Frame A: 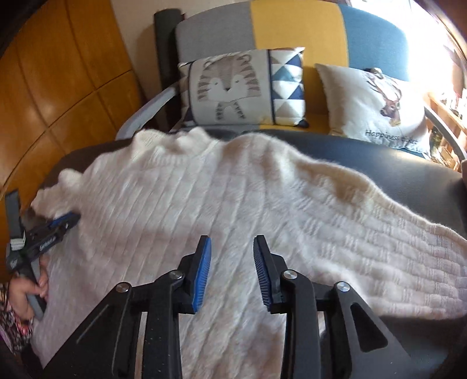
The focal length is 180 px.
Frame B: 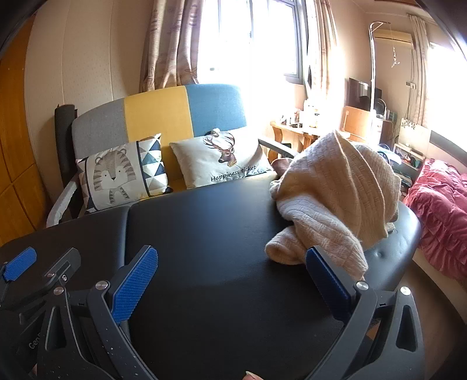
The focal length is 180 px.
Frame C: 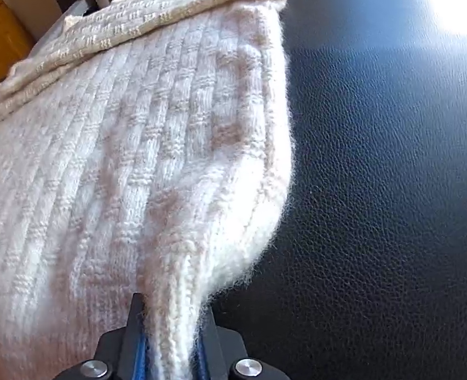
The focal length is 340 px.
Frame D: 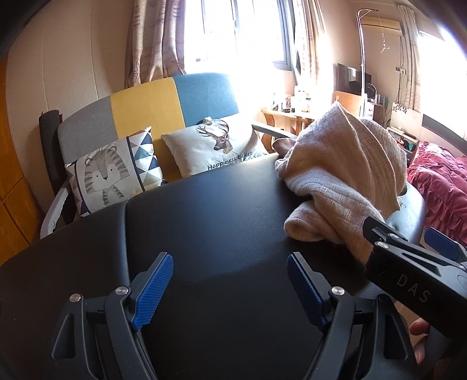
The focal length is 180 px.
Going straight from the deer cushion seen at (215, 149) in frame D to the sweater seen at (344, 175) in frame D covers 67.4 cm.
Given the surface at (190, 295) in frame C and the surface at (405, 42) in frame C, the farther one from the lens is the surface at (405, 42) in frame C.
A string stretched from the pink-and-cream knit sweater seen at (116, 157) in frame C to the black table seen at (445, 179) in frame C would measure 18.0 cm.
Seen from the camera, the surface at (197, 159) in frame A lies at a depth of 23.4 cm.
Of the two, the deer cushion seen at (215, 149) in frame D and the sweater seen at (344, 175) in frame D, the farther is the deer cushion.
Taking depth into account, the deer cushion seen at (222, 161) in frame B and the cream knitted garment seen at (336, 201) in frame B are 68.0 cm apart.
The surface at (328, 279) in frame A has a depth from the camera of 12.2 cm.
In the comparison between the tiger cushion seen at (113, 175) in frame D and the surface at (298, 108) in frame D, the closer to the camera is the tiger cushion seen at (113, 175) in frame D.
